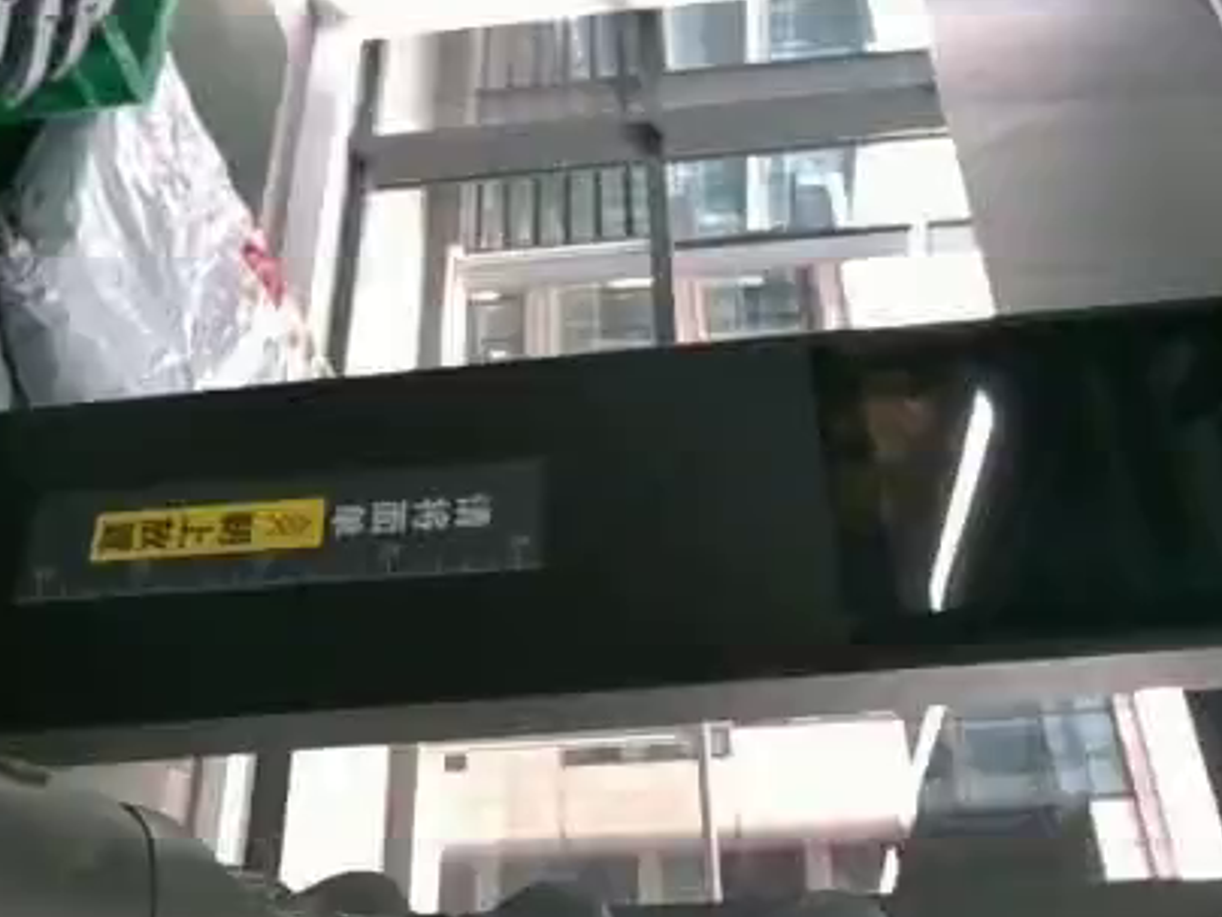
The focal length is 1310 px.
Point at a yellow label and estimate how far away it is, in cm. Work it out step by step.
Location: (210, 531)
Edges: (90, 538), (326, 523)
Size in the image = √((326 - 90)² + (538 - 523)²) = 236 px
Real size ≈ 9.3 cm
Distance from the camera = focal length · real size / size in the image = 1310 · 9.3 / 236 = 51.6 cm
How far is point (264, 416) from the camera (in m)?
0.52
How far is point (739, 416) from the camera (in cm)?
49.1
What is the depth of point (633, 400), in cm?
50.0
